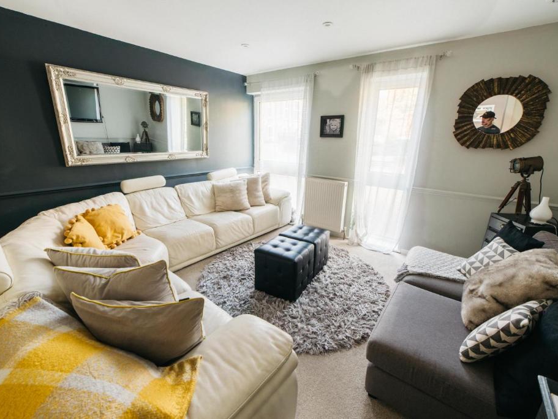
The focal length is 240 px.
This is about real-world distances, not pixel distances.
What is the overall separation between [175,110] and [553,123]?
4.25 meters

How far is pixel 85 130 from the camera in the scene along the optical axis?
8.53ft

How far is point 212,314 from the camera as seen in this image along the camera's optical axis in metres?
1.40

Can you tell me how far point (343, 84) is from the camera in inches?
130

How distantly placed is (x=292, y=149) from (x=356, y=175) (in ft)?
4.01

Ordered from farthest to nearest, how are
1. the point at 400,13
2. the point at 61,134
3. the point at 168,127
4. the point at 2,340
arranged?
the point at 168,127
the point at 61,134
the point at 400,13
the point at 2,340

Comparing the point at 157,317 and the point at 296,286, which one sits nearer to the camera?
the point at 157,317

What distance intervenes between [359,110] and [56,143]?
3.51 meters

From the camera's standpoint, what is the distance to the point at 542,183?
2.36 metres

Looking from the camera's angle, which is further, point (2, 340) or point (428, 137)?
point (428, 137)

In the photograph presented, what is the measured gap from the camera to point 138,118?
119 inches

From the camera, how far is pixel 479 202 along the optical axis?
105 inches

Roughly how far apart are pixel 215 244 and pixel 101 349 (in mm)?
2234

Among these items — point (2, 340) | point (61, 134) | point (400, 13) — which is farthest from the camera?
point (61, 134)

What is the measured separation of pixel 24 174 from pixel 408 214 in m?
4.28

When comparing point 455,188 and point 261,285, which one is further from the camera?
point 455,188

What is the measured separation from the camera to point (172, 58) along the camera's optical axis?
3.24 m

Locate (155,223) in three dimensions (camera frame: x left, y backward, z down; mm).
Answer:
(1462, -2819, 165)

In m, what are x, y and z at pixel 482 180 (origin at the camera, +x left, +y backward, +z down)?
(-2.24, -2.63, -0.32)

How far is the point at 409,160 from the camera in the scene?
2.90m

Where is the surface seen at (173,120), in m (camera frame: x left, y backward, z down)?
(1.49, -3.38, -1.26)

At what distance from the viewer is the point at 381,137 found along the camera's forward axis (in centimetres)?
306

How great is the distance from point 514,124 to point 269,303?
117 inches
